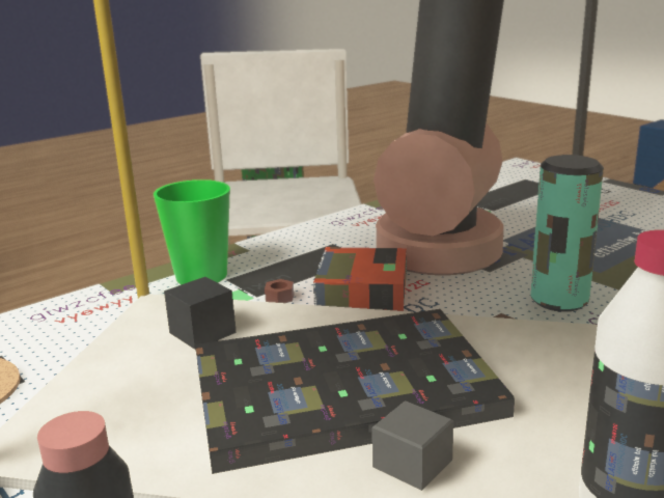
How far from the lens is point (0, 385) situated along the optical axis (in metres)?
0.57

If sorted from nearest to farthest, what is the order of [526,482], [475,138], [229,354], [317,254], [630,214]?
1. [526,482]
2. [229,354]
3. [475,138]
4. [317,254]
5. [630,214]

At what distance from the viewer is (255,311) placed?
2.171 ft

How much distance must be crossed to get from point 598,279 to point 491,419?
285 millimetres

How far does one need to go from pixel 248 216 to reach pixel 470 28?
4.520 feet

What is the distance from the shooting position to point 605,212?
899 millimetres

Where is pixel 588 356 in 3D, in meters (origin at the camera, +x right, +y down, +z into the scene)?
(0.201, 0.084, 0.568)

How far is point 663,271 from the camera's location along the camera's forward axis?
350mm

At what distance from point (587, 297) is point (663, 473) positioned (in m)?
0.30

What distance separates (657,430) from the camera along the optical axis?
1.199 ft

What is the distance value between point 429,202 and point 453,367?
0.23 m

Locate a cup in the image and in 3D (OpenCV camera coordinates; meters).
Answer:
(195, 227), at (-0.129, -0.020, 0.705)

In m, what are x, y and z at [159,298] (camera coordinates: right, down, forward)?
(-0.161, 0.046, 0.695)

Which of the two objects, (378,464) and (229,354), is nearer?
(378,464)

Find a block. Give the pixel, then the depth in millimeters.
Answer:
[412, 444], 426 millimeters

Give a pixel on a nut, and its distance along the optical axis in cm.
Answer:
(279,292), 68.7 cm

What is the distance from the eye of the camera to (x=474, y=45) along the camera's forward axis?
67.5cm

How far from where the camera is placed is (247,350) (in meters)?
0.57

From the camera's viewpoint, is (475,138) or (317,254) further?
(317,254)

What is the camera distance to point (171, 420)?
512 mm
